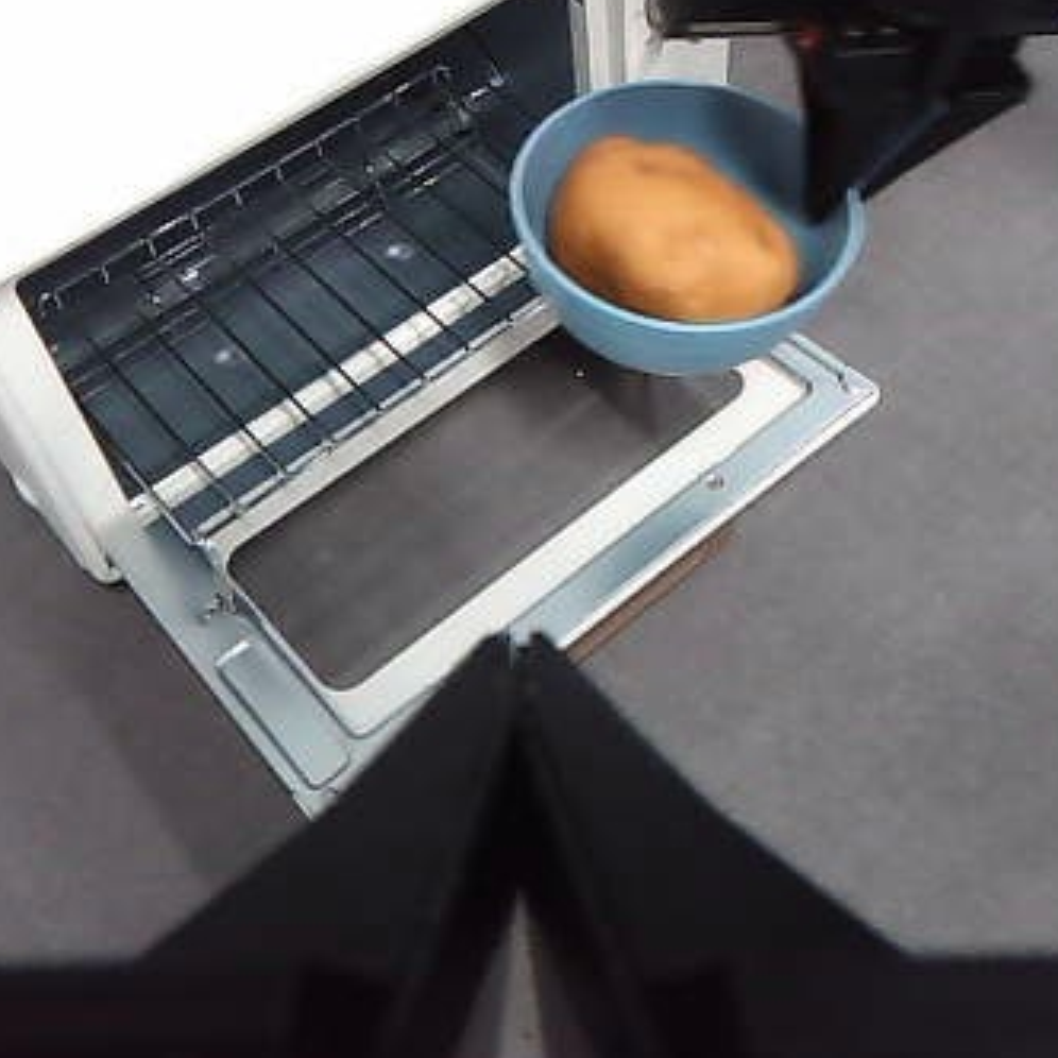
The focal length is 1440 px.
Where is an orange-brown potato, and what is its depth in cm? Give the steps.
Pixel: (658, 231)
Endpoints: (555, 194), (797, 275)
Size in pixels = √((797 − 555)² + (275 − 194)²) = 255 px
True size ≈ 9.5 cm
Distance from the camera = focal length × true size ÷ size in pixels = 1440 × 9.5 ÷ 255 = 53.6 cm
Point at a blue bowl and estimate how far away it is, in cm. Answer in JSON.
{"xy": [750, 135], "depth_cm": 55.9}
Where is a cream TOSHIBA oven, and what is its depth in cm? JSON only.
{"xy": [154, 135], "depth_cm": 50.4}
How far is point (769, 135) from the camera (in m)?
0.553
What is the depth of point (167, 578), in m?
0.584
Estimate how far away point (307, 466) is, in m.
0.598
